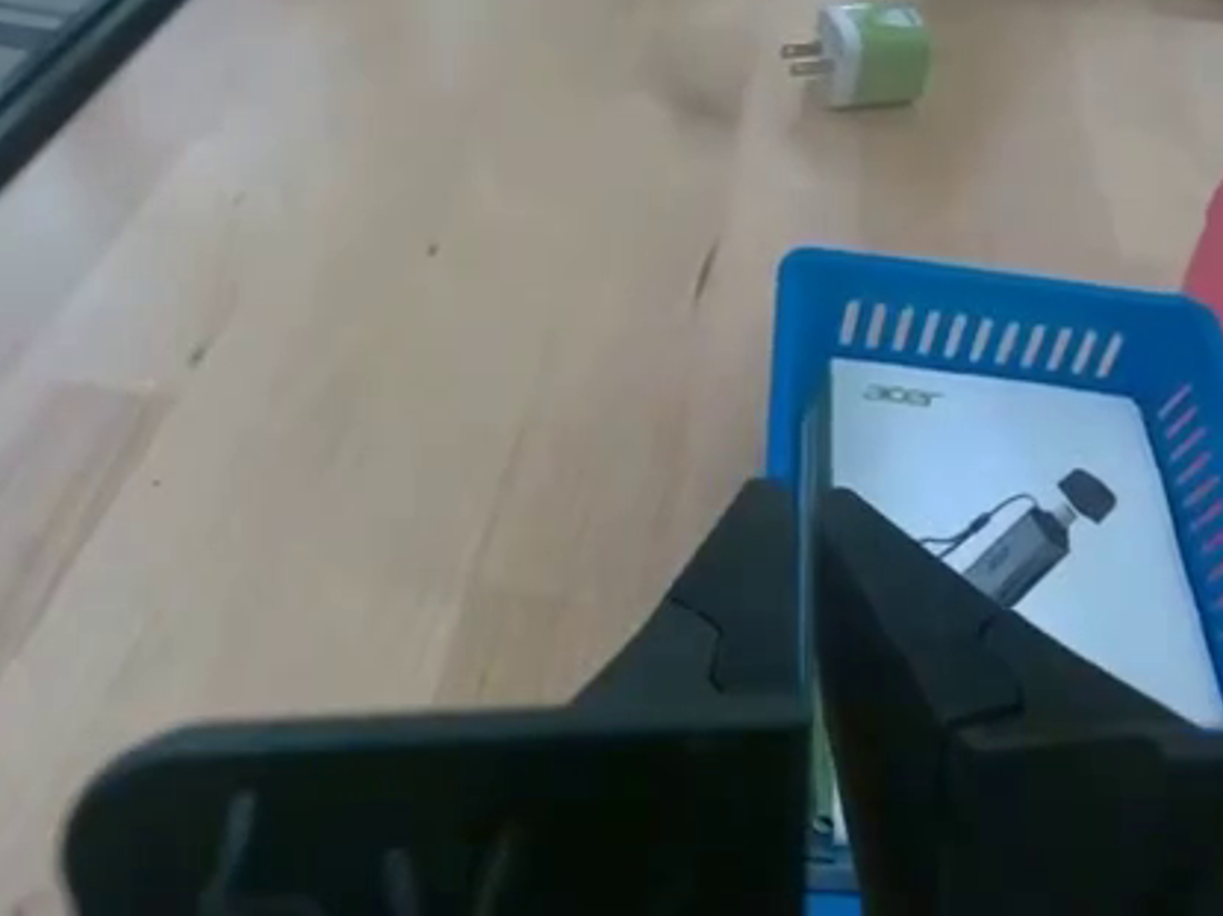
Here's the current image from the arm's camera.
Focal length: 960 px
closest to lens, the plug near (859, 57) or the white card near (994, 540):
The white card.
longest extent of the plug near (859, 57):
2.3 in.
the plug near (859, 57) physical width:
1.6 in.
